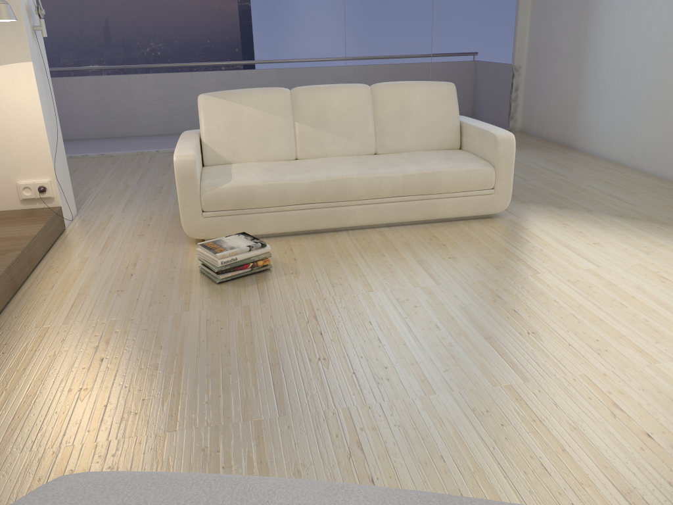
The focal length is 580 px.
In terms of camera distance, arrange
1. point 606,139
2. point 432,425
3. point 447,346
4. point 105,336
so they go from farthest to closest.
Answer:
point 606,139, point 105,336, point 447,346, point 432,425

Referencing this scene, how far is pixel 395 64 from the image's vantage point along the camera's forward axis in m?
6.59

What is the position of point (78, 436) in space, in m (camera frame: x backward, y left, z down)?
(-1.91, 0.85, 0.60)

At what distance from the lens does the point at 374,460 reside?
1766 millimetres

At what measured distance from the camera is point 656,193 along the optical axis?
440 cm

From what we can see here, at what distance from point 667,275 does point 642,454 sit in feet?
5.00

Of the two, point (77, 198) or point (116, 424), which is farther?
point (77, 198)

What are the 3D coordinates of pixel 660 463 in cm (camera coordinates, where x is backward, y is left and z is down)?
(-172, -96, 62)

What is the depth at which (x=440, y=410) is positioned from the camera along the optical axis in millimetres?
1986

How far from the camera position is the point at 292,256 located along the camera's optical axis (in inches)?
133

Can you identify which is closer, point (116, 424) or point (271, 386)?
point (116, 424)

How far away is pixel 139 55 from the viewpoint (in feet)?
36.1

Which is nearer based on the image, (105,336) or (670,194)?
(105,336)

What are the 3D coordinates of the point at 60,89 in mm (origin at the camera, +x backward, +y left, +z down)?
(-7019, 3320, -1959)

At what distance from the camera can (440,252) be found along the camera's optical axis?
11.1 ft

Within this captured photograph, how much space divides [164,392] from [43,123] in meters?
2.42

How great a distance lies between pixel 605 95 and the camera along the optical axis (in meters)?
5.45

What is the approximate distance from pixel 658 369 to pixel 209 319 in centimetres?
185

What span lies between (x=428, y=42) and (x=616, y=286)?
449 centimetres

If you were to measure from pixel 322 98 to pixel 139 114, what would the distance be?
159 inches

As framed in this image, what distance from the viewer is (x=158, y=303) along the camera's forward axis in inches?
112

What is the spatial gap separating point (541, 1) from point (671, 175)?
2712 mm

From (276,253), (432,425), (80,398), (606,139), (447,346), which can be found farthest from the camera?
(606,139)
